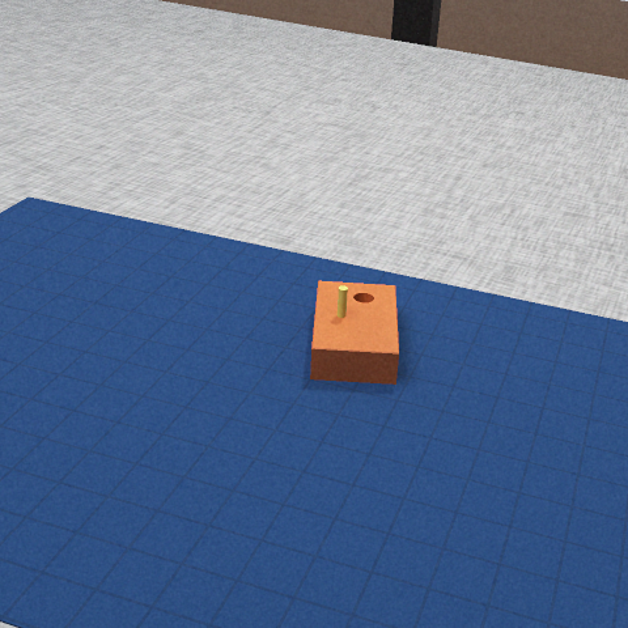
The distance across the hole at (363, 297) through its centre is 1.0 cm.
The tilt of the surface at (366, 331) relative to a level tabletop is 0 deg.
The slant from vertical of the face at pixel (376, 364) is 0 deg.
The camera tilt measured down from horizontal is 30 deg.
